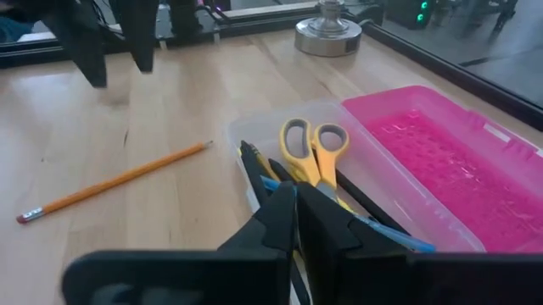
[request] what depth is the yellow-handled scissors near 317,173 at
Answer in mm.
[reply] Approximately 259 mm
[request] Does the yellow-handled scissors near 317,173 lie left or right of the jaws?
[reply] Right
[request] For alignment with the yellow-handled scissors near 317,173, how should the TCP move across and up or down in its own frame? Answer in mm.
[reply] Right: 33 mm, down: 54 mm
